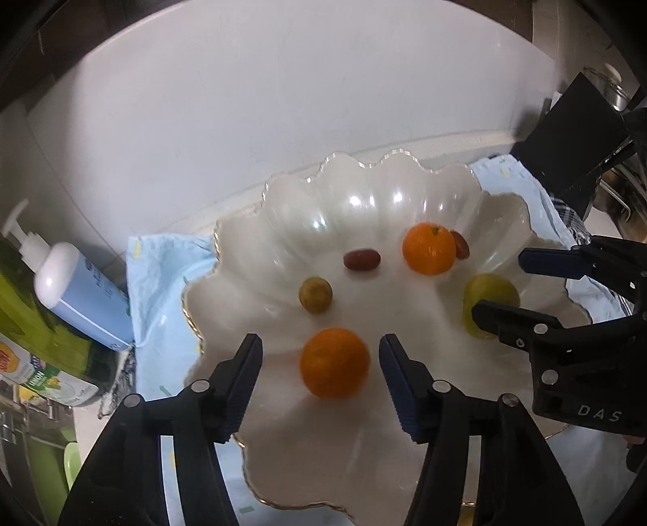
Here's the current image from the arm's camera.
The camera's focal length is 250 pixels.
(1) Farther one, point (311, 437) or point (273, 232)?
Solution: point (273, 232)
(2) Tell me the distance from the viewpoint to point (437, 328). Measure in centimetres. Round it.
Solution: 18
(3) Distance between point (338, 304) and point (437, 328) please
Measure in centimetres. Round it.
Solution: 8
(4) checking depth order, point (252, 338) or point (338, 304) nearer the camera?
Solution: point (252, 338)
(5) Can you measure point (311, 437) to point (252, 338)? Measure in centimetres. Round it.
Solution: 8
(6) Can you tell how far point (236, 205) is from the camera? Measure in centimetres. Round it.
Solution: 22
(7) Depth reading at point (324, 193)? Measure in centimetres. Round it.
Solution: 22
